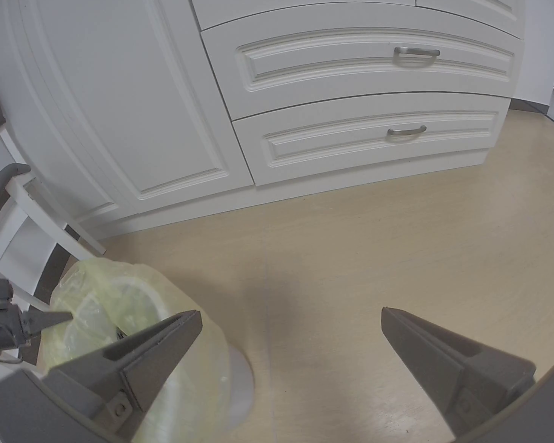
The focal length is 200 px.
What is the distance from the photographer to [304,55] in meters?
0.275

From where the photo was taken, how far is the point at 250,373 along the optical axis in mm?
298

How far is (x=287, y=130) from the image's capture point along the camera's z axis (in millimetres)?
394

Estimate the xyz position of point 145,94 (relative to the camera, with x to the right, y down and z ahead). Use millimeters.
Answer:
(-269, -250, 305)

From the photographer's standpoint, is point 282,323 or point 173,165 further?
point 173,165

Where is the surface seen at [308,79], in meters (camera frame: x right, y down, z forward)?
(0.057, -0.262, 0.310)

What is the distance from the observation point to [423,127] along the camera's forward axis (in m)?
0.372

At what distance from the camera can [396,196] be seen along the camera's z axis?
484mm

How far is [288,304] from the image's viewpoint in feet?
1.238

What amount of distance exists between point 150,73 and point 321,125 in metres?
0.364

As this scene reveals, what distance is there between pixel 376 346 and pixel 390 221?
0.949 feet

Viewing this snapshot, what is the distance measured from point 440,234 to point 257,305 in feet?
1.489

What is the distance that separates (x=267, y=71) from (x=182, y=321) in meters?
0.384

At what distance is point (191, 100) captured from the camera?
1.084 feet

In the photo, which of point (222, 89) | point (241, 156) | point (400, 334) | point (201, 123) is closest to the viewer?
point (400, 334)

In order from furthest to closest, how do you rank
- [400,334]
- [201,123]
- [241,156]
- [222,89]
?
1. [241,156]
2. [201,123]
3. [222,89]
4. [400,334]

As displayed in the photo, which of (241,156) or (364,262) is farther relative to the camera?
(241,156)

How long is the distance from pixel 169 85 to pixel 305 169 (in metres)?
0.357

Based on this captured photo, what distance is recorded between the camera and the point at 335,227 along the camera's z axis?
46.8 cm

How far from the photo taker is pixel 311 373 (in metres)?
0.285

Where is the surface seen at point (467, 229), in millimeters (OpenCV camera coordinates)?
(472, 24, 362)

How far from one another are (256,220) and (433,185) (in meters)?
0.538

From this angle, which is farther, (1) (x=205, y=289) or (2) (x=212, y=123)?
(1) (x=205, y=289)
